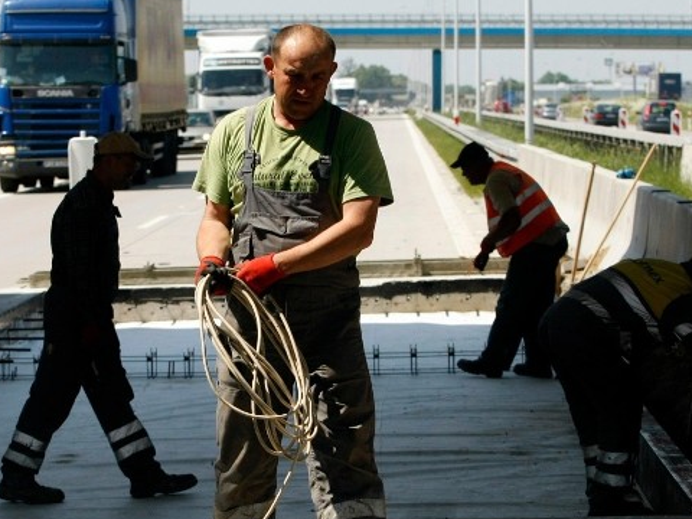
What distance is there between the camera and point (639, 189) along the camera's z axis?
15554mm

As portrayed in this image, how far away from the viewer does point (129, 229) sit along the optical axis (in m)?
27.1

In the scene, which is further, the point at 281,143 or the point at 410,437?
the point at 410,437

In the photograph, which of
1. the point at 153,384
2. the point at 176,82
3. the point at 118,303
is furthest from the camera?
the point at 176,82

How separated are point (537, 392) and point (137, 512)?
4.38m

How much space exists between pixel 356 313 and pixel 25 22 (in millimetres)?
31553

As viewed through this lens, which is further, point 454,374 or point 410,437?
point 454,374

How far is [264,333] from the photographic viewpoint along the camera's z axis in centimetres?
591

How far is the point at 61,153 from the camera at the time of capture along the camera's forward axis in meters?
37.2

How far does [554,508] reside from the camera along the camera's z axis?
8.88 m

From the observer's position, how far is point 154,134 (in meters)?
42.8

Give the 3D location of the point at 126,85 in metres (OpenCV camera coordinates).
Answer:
(-4.49, -3.55, 37.48)

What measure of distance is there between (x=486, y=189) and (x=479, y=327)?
10.6ft

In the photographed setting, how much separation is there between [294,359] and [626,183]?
12.7 meters

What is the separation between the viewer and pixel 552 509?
885 centimetres

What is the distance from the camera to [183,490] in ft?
30.3

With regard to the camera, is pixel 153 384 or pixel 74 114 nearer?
pixel 153 384

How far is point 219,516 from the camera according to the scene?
6.13m

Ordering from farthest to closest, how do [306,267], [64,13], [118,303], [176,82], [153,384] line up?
[176,82]
[64,13]
[118,303]
[153,384]
[306,267]

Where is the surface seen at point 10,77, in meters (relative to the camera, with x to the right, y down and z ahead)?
(-6.77, -3.69, 36.96)

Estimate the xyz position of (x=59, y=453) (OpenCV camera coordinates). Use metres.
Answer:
(-1.65, 1.12, 10.52)

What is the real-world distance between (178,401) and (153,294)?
436cm

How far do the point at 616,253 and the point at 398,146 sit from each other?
50740 millimetres
